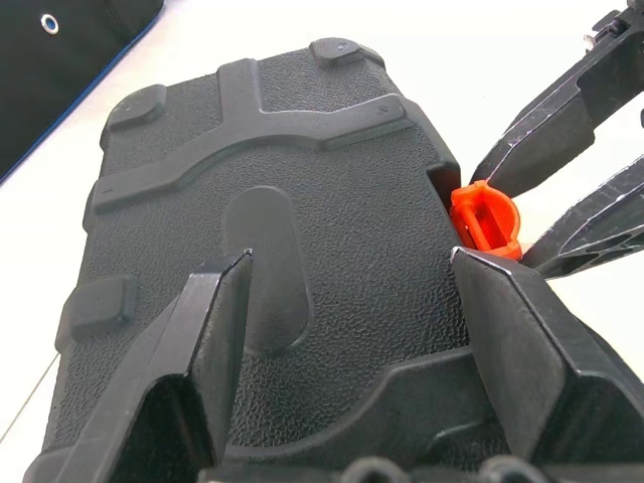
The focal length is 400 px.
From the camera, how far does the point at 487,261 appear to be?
0.084 metres

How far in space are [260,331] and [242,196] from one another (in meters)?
0.047

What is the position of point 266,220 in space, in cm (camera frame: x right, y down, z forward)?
(-1.7, -0.7, 12.4)

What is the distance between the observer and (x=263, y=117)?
0.151m

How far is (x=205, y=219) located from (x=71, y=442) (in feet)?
0.229

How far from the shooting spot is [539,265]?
0.103m

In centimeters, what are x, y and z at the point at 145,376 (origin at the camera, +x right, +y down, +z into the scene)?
(-2.6, 2.0, 5.9)

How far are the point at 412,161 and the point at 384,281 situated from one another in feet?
0.148

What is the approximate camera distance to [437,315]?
0.101 metres

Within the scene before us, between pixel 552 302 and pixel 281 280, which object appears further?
pixel 281 280

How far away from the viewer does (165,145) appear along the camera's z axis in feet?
0.522

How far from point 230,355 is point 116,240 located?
7.7cm

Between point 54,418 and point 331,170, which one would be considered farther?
point 331,170

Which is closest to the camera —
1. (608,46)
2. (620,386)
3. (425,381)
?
(620,386)

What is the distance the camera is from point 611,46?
0.397ft

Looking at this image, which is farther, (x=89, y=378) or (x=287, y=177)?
(x=287, y=177)

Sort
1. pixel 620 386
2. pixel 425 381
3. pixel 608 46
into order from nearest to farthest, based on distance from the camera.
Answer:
pixel 620 386
pixel 425 381
pixel 608 46

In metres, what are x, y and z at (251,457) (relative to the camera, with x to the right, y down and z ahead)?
(-0.016, 0.048, 0.089)

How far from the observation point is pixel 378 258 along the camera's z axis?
0.372 feet

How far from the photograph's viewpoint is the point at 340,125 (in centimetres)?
14.3

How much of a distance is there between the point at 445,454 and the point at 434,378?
0.053 feet

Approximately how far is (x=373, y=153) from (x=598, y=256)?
0.237 ft

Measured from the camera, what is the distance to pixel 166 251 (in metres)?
0.125
